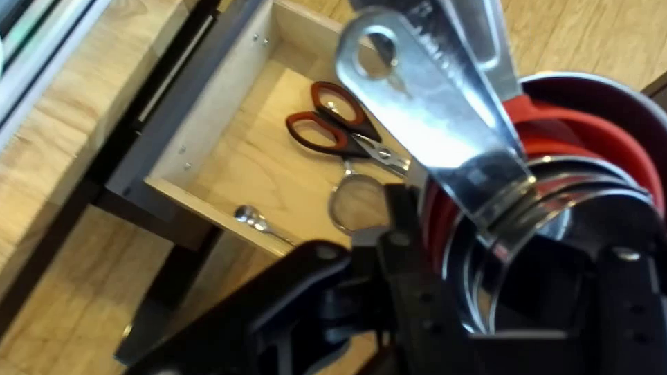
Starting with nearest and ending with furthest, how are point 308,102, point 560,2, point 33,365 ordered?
1. point 308,102
2. point 33,365
3. point 560,2

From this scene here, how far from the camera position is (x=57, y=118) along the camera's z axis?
0.502 m

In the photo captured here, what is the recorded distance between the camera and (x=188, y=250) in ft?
3.443

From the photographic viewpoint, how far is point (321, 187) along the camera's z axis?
632 millimetres

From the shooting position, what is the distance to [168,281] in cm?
103.8

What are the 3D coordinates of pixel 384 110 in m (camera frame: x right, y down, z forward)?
(0.012, -0.018, 0.116)

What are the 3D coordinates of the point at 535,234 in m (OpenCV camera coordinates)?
(0.049, 0.011, 0.124)

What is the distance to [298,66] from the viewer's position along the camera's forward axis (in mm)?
671

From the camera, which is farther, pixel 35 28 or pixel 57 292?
pixel 57 292

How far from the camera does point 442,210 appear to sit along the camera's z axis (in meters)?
0.154

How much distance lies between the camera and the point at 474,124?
12.0cm

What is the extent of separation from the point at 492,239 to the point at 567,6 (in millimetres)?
1449

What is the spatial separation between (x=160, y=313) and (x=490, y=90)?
3.351 feet

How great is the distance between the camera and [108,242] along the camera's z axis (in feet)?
3.927

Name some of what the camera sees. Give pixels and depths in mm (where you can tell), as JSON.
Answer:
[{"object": "drawer floor", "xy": [248, 147], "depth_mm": 647}, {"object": "small spoon", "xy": [251, 217]}, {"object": "small round strainer", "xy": [359, 202], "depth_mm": 622}]

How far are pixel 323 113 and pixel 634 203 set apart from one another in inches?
20.83

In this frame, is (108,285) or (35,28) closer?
(35,28)

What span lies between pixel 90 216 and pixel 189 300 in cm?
32.0
